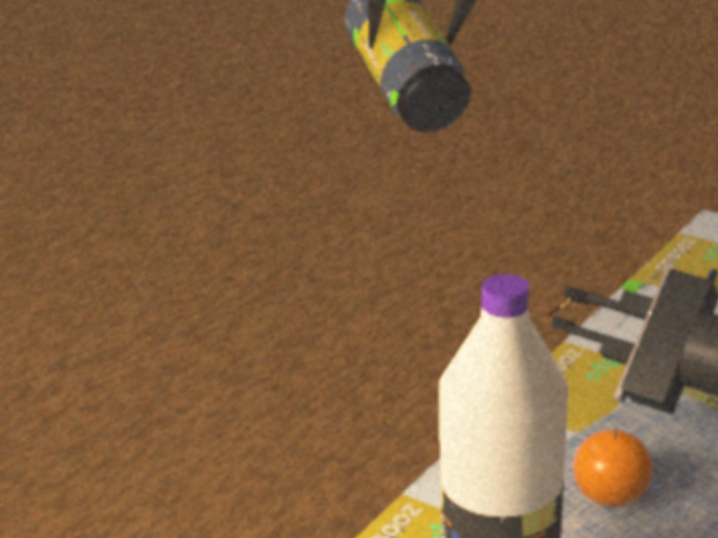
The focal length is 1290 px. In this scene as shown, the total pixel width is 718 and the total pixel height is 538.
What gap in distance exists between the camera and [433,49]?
121.4 cm

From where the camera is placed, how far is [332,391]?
2.668 m

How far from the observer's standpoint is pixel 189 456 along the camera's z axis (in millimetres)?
2495

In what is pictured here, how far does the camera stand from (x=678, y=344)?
111.8 cm

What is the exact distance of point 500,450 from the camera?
0.841 m

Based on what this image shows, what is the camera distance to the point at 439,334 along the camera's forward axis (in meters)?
2.848

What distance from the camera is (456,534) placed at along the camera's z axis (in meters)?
0.896
